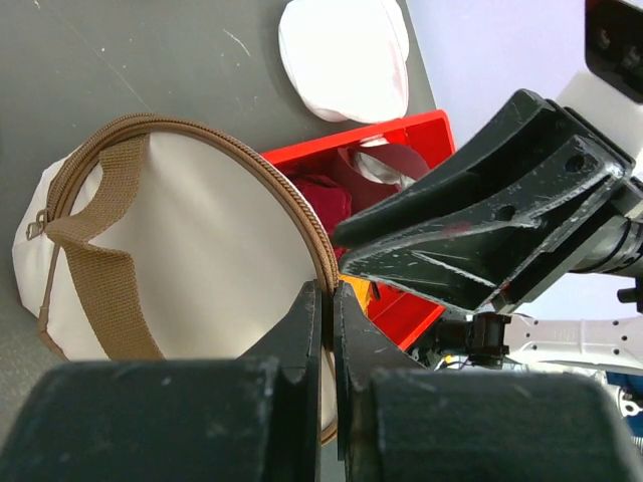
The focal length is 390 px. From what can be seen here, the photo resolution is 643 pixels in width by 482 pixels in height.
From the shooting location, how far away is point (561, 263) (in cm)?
18.5

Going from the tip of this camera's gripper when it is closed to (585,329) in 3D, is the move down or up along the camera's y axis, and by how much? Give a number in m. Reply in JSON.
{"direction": "down", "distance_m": 0.098}

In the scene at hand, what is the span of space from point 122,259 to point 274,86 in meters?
0.40

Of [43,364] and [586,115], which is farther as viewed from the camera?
[43,364]

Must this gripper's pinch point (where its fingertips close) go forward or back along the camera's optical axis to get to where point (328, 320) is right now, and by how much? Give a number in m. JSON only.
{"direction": "back", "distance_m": 0.046}

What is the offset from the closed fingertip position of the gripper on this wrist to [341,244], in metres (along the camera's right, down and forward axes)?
(0.007, -0.018, 0.063)

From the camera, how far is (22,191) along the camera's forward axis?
31.1 cm

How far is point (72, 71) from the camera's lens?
0.34 metres

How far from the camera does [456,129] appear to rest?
84.9 cm

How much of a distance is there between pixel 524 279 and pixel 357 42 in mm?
399

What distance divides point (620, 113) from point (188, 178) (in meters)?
0.19

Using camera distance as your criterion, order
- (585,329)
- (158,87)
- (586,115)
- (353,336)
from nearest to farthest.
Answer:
(353,336)
(586,115)
(158,87)
(585,329)

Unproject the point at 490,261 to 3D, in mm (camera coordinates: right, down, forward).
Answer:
(84, 10, 199)

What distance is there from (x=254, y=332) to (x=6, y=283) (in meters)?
0.26

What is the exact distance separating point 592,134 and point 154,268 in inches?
8.02

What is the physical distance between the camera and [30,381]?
30.7 centimetres

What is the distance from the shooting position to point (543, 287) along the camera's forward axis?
0.20 metres

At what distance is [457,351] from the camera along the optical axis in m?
0.67

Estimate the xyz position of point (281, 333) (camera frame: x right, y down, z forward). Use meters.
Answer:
(-0.011, 0.022, 0.094)

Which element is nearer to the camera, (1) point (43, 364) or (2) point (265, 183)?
(2) point (265, 183)

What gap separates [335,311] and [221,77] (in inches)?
16.23

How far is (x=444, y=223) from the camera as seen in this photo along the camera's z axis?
18.1 cm

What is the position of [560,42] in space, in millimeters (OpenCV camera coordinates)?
(406, -346, 674)

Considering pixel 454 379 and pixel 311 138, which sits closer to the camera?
pixel 454 379

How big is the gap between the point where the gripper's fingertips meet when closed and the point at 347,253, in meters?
0.04

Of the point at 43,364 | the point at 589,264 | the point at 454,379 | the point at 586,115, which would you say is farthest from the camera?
the point at 43,364

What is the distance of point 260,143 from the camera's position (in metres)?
0.48
